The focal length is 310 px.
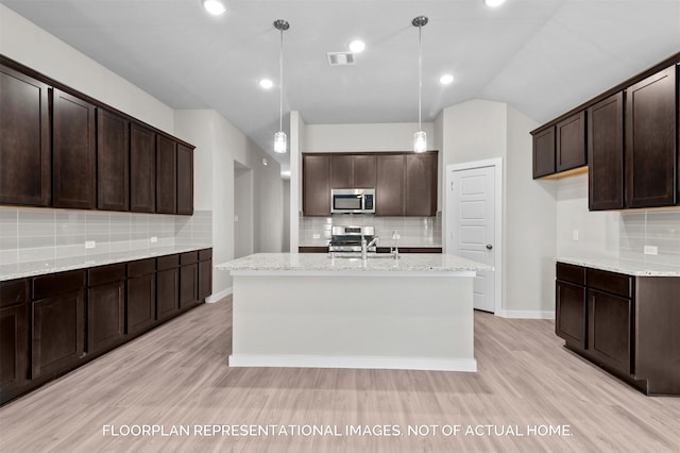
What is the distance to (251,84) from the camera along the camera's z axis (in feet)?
13.2

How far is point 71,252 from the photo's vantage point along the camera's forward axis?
3.16m

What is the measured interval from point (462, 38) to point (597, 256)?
278cm

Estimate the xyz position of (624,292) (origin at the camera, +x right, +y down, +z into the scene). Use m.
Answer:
(2.18, 0.51, 2.38)

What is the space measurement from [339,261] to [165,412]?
166 centimetres

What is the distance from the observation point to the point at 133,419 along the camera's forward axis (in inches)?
78.4

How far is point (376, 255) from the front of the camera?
11.2 feet

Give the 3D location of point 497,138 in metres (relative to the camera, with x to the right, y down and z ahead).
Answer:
(2.19, -1.22, 4.31)

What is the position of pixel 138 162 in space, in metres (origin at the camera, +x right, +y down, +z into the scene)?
(-2.39, -0.76, 3.68)

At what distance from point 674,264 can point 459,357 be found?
1932 millimetres

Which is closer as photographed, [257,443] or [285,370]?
[257,443]

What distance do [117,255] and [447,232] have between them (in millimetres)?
4314

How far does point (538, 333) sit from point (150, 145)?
5.20 metres

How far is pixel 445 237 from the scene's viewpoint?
15.8ft

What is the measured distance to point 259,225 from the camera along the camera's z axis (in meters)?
7.89

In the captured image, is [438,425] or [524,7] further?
[524,7]

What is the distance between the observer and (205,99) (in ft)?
14.7

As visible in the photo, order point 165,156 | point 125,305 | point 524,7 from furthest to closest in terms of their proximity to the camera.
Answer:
point 165,156
point 125,305
point 524,7

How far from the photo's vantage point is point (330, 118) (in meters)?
5.30

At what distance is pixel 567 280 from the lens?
3.04 meters

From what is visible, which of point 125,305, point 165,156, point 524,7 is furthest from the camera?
point 165,156

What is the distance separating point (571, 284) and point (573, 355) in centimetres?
68

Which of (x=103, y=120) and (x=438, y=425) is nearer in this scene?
(x=438, y=425)
